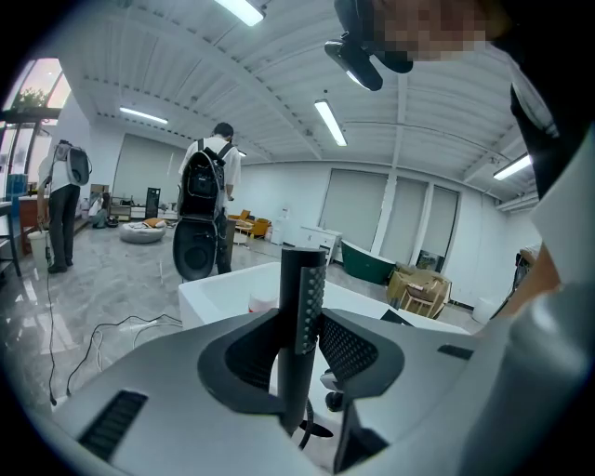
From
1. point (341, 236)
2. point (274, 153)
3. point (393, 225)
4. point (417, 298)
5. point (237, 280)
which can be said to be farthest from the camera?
point (274, 153)

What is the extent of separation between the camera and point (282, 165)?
4.432 m

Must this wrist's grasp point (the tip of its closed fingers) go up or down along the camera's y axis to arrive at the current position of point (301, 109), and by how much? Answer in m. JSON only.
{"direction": "up", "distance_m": 2.412}

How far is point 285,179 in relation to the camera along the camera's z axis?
4381mm

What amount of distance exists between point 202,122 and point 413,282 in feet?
17.438

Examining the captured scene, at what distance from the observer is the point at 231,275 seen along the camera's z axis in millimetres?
707

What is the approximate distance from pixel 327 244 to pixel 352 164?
7.419 feet

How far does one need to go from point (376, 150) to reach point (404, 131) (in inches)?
36.06

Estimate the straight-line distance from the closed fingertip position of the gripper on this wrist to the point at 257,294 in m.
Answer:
0.182

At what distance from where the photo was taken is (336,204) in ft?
12.111

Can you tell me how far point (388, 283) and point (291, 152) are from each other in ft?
14.673

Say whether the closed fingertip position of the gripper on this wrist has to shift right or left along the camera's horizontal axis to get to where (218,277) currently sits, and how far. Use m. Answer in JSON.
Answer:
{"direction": "left", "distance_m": 0.408}

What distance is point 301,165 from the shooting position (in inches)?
160.61

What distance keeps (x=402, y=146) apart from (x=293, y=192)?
123.42 inches

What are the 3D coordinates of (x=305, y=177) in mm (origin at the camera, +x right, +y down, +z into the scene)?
(287, -1887, 4044)

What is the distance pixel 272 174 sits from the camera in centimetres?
464.0

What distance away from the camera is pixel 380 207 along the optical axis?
3.126 m

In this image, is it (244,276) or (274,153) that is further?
(274,153)

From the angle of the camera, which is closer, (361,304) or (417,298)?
(361,304)

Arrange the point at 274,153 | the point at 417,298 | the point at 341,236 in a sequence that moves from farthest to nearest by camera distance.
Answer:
the point at 274,153, the point at 341,236, the point at 417,298

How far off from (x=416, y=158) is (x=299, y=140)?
2.853 metres

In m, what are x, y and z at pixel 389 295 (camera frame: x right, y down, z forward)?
(1.585, 0.961, 2.030)

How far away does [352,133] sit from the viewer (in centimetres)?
235.3

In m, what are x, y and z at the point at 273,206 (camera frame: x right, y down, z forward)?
(-0.757, -1.096, 4.665)

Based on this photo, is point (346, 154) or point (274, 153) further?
point (274, 153)

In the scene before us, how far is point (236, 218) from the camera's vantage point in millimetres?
5251

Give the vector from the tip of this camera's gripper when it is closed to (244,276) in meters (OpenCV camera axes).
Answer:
(-0.308, 0.169, 0.670)
